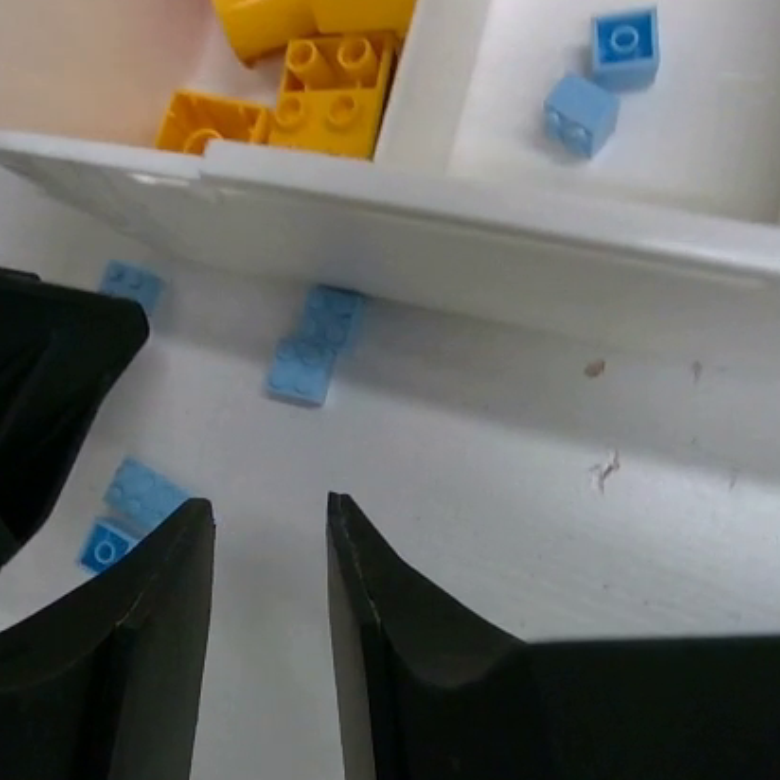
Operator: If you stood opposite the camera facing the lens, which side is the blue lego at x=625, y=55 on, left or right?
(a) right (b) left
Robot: b
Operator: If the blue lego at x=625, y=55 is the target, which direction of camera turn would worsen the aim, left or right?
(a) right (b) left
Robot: b
